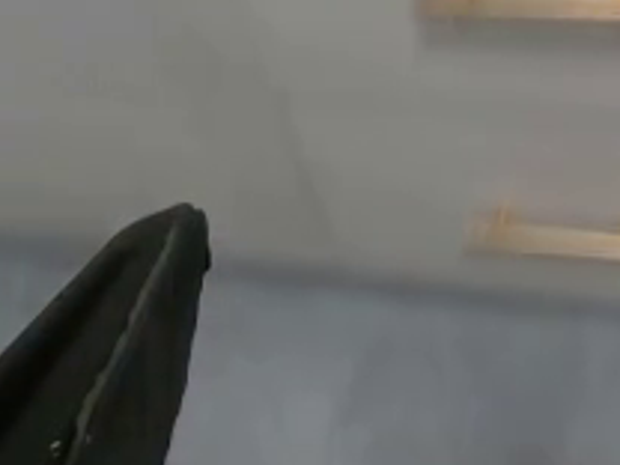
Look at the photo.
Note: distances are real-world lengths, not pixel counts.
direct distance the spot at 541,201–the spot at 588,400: 21 cm
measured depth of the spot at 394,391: 89 cm
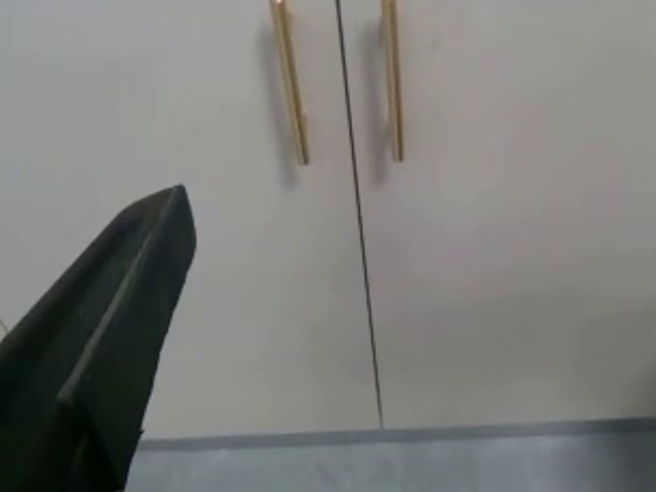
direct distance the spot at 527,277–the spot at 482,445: 36 cm
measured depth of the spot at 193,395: 88 cm
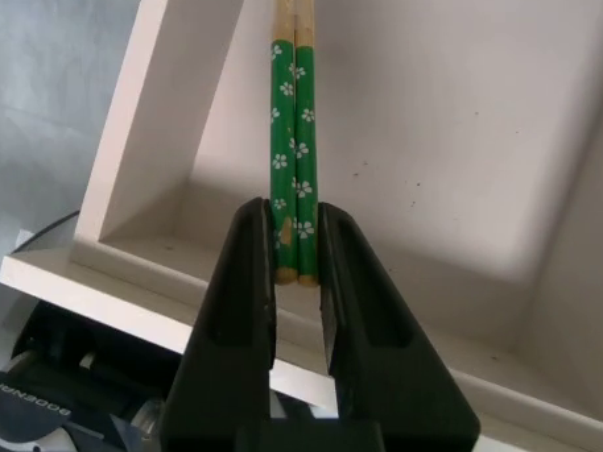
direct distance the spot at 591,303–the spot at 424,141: 18 cm
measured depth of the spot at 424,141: 41 cm
